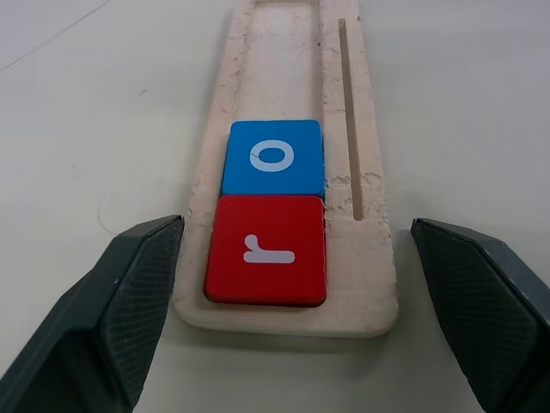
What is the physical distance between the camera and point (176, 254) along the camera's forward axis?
0.094 metres

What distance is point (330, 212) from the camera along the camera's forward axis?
101 millimetres

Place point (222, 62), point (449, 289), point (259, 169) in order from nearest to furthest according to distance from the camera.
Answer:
point (449, 289)
point (259, 169)
point (222, 62)

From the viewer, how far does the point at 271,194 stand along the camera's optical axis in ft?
0.322

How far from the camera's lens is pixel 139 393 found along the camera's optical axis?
0.071 meters

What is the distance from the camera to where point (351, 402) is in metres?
0.083

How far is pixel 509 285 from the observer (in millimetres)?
62

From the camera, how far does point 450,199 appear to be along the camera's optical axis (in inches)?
4.39

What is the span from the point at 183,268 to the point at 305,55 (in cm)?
10.8

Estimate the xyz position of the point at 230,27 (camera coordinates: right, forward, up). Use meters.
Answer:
(-0.022, 0.160, 0.086)

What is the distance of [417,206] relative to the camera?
0.367ft

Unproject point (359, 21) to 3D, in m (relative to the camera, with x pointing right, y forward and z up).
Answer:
(0.038, 0.154, 0.086)

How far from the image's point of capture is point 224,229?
9.3cm

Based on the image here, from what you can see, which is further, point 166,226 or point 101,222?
point 101,222

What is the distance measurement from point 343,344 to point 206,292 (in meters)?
0.039

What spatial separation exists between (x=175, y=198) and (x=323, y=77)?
0.246ft

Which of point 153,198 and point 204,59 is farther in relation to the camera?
point 204,59

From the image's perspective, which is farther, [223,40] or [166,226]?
[223,40]

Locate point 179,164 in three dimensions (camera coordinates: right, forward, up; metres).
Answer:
(-0.037, 0.128, 0.016)

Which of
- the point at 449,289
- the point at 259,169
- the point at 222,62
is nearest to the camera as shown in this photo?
the point at 449,289

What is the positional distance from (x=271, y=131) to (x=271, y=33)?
0.075 meters

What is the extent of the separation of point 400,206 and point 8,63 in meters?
0.209

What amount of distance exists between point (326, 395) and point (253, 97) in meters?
0.108
